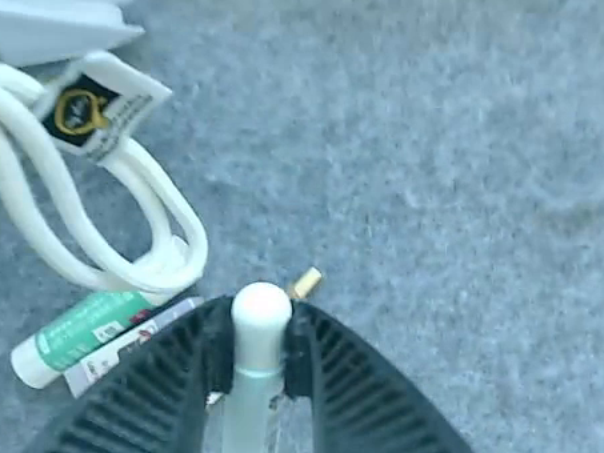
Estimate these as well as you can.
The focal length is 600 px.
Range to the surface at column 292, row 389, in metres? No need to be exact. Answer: Close to 0.12m.
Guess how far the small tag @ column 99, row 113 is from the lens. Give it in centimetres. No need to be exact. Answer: Roughly 14cm from the viewpoint.
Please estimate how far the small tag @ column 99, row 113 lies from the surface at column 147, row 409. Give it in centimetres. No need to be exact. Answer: 8cm or so.
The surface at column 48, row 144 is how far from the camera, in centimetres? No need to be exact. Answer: The depth is 13cm.
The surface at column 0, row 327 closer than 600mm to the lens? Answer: Yes.
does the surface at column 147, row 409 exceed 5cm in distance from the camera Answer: Yes.
